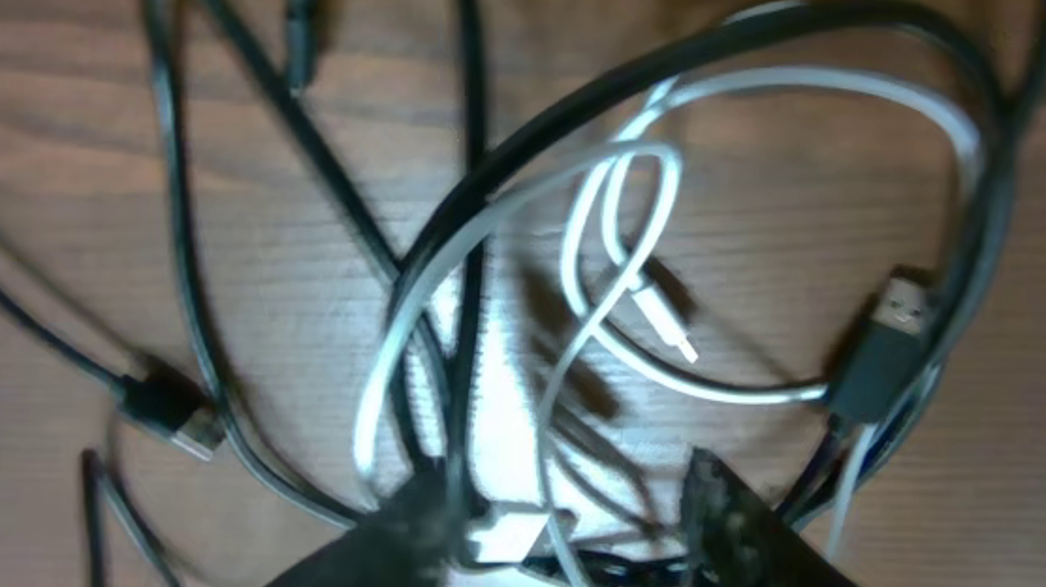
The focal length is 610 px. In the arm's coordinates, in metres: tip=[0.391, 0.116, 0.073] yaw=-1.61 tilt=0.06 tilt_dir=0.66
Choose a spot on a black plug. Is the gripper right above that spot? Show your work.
Black plug: at (164, 401)
Going straight down, the gripper lands at: (566, 313)
Error right in the picture ≈ -0.123 m
Error up in the picture ≈ -0.032 m
Picture right, in the arm's axes = (cos(yaw), sin(yaw)) = (cos(-1.61), sin(-1.61)) = (-0.039, -0.999)
Picture up, in the arm's axes = (-sin(yaw), cos(yaw)) = (0.999, -0.039)
Move = error right × picture right + error up × picture up = -0.123 × (-0.039, -0.999) + (-0.032) × (0.999, -0.039) = (-0.027, 0.124) m
New position = tip + move = (0.391, 0.116) + (-0.027, 0.124) = (0.364, 0.240) m
Distance to move = √((-0.027)² + 0.124²) = 0.127 m
Lined up (within 0.02 m)? 0.127 ≥ 0.02, so no
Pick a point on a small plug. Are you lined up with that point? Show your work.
Small plug: at (661, 315)
Going straight down, the gripper lands at: (566, 313)
Error right in the picture ≈ 0.026 m
Error up in the picture ≈ 0.002 m
Picture right, in the arm's axes = (cos(yaw), sin(yaw)) = (cos(-1.61), sin(-1.61)) = (-0.039, -0.999)
Picture up, in the arm's axes = (-sin(yaw), cos(yaw)) = (0.999, -0.039)
Move = error right × picture right + error up × picture up = 0.026 × (-0.039, -0.999) + 0.002 × (0.999, -0.039) = (0.001, -0.026) m
New position = tip + move = (0.391, 0.116) + (0.001, -0.026) = (0.392, 0.090) m
Distance to move = √(0.001² + (-0.026)²) = 0.026 m
Lined up (within 0.02 m)? 0.026 ≥ 0.02, so no
